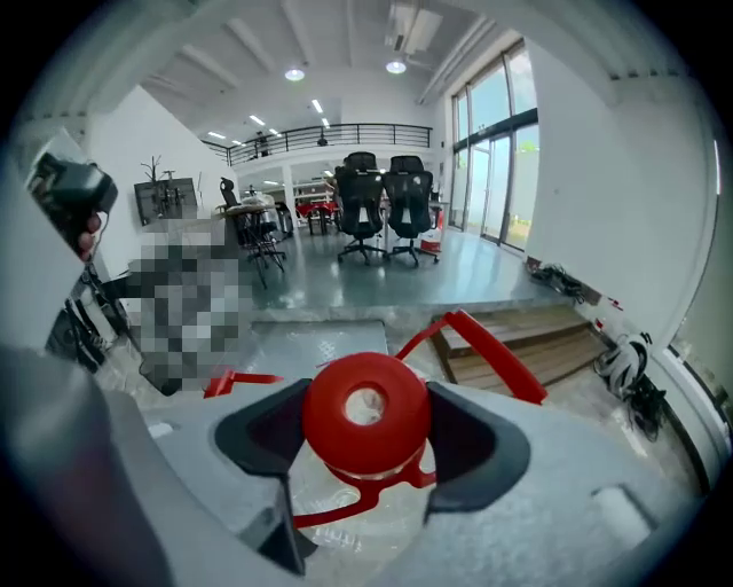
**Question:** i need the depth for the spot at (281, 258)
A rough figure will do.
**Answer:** 235 cm

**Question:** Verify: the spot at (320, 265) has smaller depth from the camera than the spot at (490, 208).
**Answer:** yes

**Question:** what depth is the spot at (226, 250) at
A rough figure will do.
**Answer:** 314 cm

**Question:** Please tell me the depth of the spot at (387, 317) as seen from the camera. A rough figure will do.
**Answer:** 127 cm

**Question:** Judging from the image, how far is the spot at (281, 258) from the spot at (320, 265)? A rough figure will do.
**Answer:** 80 cm

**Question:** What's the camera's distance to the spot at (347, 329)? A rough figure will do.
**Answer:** 119 cm

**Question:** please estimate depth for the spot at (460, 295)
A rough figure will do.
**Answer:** 136 cm

